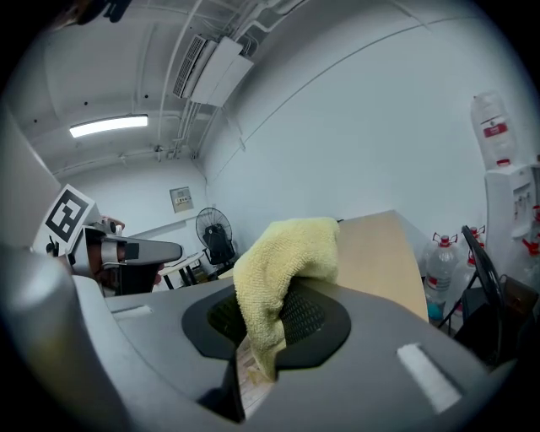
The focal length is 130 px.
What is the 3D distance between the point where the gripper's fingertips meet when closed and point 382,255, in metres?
0.55

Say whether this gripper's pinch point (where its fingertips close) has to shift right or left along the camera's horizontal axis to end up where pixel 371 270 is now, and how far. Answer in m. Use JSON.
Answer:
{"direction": "right", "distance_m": 0.357}

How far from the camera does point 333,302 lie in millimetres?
59

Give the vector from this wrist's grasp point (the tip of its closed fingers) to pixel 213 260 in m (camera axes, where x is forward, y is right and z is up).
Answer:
(2.276, -1.156, -0.921)

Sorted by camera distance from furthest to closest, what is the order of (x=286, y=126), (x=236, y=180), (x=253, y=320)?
(x=236, y=180) > (x=286, y=126) > (x=253, y=320)

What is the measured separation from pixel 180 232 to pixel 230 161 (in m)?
1.94

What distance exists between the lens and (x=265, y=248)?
82 mm

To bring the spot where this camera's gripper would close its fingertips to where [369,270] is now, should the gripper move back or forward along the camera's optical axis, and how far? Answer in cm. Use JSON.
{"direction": "forward", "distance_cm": 25.3}

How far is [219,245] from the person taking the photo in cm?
236.1

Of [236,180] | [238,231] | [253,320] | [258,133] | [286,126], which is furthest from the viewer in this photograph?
[238,231]

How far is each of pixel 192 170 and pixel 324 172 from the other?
10.261 feet

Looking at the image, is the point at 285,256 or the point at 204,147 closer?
the point at 285,256

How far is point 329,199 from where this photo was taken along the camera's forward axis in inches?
44.36

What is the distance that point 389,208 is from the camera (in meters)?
0.79

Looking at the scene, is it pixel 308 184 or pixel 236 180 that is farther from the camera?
pixel 236 180

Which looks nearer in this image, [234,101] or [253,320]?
[253,320]

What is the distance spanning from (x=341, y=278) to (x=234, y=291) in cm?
46.0

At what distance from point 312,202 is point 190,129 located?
267.7 cm

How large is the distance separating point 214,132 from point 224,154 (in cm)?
64.2

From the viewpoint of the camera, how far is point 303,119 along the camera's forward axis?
1.06m

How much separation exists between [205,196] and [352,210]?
10.319 feet

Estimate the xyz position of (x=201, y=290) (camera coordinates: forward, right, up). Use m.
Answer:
(0.066, -0.043, -0.048)

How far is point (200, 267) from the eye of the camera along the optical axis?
8.021 feet

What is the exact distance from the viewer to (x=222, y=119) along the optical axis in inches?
75.40

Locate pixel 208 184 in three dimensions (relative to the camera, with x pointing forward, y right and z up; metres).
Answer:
(2.911, -1.525, 0.695)

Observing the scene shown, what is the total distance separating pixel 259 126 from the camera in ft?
4.75

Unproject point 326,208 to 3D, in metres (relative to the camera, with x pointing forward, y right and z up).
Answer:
(1.174, 0.533, 0.037)
